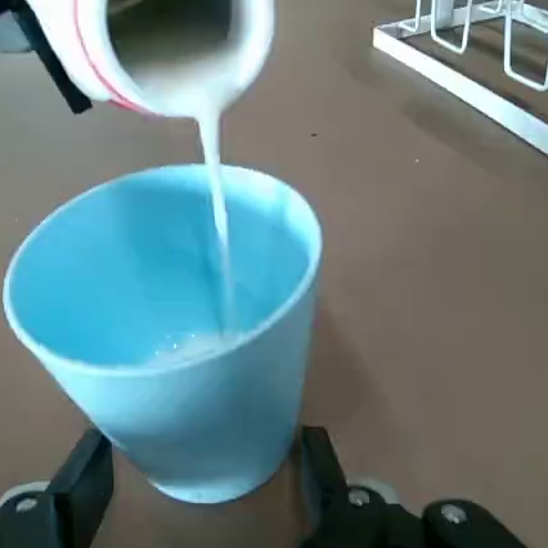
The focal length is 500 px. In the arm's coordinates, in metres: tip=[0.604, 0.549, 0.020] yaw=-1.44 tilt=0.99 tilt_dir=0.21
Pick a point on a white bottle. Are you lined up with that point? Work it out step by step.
White bottle: at (197, 41)
Going straight down, the gripper lands at: (216, 465)
Error right in the image ~ 0.013 m (measured parallel to the ground, though from here the point appears left of the landing spot)
Error up in the image ~ 0.045 m
Image right, in the arm's axes = (cos(yaw), sin(yaw)) = (cos(-1.44), sin(-1.44)) = (0.130, -0.991)
Image up, in the arm's axes = (-sin(yaw), cos(yaw)) = (0.991, 0.130)
Move = error right * image right + error up * image up = 0.013 * (0.130, -0.991) + 0.045 * (0.991, 0.130) = (0.046, -0.007) m
Target = tip + move = (0.604, 0.549) + (0.046, -0.007) = (0.650, 0.542) m
Length of the move = sqrt(0.046**2 + (-0.007)**2) = 0.047 m
Lined up (within 0.02 m)? 0.047 >= 0.02, so no
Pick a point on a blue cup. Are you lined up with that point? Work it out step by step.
Blue cup: at (113, 295)
Going straight down, the gripper lands at: (216, 465)
Error right in the image ~ -0.025 m
Error up in the image ~ 0.030 m
Image right, in the arm's axes = (cos(yaw), sin(yaw)) = (cos(-1.44), sin(-1.44)) = (0.130, -0.991)
Image up, in the arm's axes = (-sin(yaw), cos(yaw)) = (0.991, 0.130)
Move = error right * image right + error up * image up = -0.025 * (0.130, -0.991) + 0.030 * (0.991, 0.130) = (0.026, 0.029) m
Target = tip + move = (0.604, 0.549) + (0.026, 0.029) = (0.630, 0.578) m
Length of the move = sqrt(0.026**2 + 0.029**2) = 0.039 m
Lined up (within 0.02 m)? 0.039 >= 0.02, so no
